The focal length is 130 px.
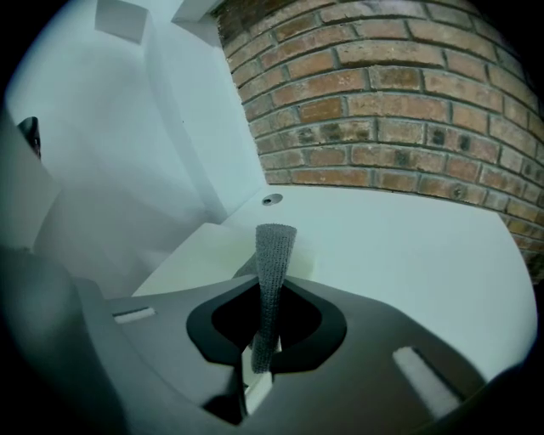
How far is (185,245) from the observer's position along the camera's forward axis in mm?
220

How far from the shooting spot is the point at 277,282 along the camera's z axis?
0.091 meters

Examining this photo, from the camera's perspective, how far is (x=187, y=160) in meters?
0.335

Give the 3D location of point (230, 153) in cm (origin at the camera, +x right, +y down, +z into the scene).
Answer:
(-12.7, -18.8, 36.2)

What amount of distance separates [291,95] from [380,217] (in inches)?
13.84

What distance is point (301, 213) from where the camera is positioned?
30.2cm

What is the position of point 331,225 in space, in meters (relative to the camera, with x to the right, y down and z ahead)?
(0.120, 0.023, 0.247)

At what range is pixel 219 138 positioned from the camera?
0.325 m

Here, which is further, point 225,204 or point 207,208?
point 207,208

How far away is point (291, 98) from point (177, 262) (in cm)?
44.2

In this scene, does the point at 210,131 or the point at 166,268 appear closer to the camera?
the point at 166,268

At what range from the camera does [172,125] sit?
0.267 metres

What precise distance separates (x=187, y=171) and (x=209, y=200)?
13.0 cm

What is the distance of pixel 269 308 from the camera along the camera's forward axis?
3.47 inches

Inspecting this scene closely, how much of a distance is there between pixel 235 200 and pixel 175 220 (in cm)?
23.3

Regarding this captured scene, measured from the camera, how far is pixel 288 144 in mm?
346

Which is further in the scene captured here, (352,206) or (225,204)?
(225,204)
